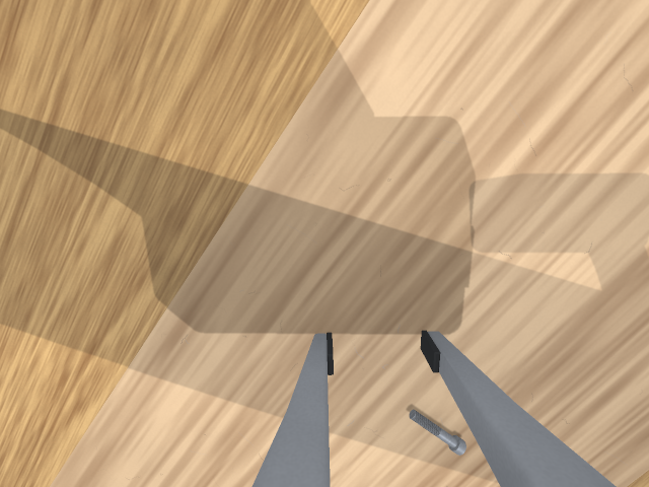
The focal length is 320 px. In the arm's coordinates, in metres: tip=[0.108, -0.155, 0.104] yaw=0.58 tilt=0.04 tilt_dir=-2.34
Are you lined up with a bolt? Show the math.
Bolt: at (438, 431)
Where the gripper would land: (372, 322)
Gap right in the picture ≈ 0.027 m
Gap up in the picture ≈ -0.046 m
Picture right, in the arm's axes = (cos(yaw), sin(yaw)) = (cos(0.58), sin(0.58)) = (0.836, 0.548)
Picture up, in the arm's axes = (-sin(yaw), cos(yaw)) = (-0.548, 0.836)
Move = gap right × picture right + gap up × picture up = 0.027 × (0.836, 0.548) + (-0.046) × (-0.548, 0.836) = (0.048, -0.024) m
Goal = tip + move = (0.108, -0.155) + (0.048, -0.024) = (0.156, -0.179) m
Distance to move = √(0.048² + (-0.024)²) = 0.054 m
Lined up (within 0.02 m)? 0.054 ≥ 0.02, so no
